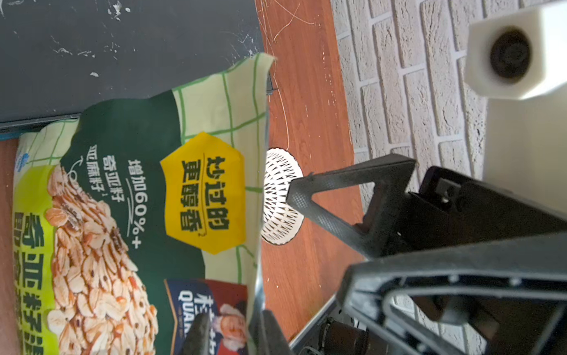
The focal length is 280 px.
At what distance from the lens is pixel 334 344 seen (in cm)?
48.1

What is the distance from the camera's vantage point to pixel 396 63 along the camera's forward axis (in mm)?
636

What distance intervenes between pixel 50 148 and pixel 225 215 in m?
0.14

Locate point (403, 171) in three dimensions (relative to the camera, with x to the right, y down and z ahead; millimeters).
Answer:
(72, -4, 189)

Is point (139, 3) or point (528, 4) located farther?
point (528, 4)

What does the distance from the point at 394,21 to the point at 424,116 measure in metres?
0.20

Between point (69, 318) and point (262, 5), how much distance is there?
1.508 feet

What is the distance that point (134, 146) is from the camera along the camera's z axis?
11.3 centimetres

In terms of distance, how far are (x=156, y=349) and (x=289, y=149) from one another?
382mm

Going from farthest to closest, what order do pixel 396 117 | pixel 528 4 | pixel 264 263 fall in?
pixel 396 117, pixel 528 4, pixel 264 263

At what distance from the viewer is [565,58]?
124mm

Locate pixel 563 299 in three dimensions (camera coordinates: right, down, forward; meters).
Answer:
(0.082, 0.034, 0.101)

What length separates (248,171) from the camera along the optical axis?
0.309 feet

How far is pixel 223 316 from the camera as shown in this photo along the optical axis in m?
0.10

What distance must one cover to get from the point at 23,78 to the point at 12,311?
16.2cm

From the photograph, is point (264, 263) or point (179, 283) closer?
point (179, 283)

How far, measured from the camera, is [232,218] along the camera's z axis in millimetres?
96

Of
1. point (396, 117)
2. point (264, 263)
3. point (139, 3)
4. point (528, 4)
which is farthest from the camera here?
point (396, 117)

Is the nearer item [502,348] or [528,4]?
[502,348]

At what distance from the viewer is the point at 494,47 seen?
0.477 feet

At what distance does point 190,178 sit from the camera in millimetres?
103

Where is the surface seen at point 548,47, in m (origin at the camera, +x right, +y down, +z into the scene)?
(0.099, -0.048, 0.124)

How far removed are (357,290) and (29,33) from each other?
24.8 cm
